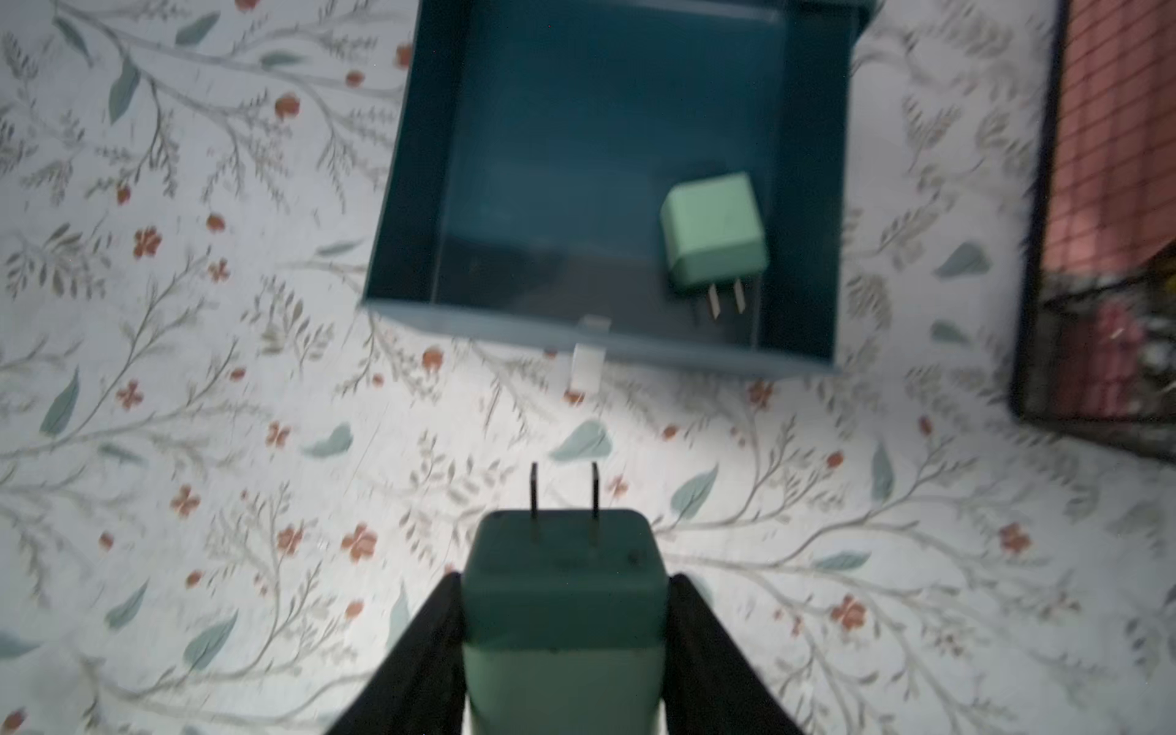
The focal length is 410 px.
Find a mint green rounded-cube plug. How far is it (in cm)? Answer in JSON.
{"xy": [716, 251], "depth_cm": 19.4}
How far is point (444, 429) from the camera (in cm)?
21.4
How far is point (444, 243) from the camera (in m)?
0.223
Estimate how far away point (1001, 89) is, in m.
0.235
